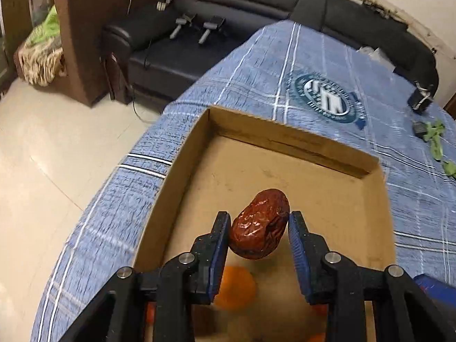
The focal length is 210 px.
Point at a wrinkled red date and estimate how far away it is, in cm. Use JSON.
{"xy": [258, 226], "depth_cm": 10.2}
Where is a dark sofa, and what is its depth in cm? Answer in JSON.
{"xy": [244, 9], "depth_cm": 102.7}
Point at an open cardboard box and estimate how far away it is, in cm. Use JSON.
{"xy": [288, 136], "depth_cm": 21.4}
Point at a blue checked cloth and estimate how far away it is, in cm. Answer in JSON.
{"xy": [329, 67], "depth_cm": 40.8}
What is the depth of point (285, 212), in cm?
11.6
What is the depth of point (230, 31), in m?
1.06
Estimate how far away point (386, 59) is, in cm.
82.0
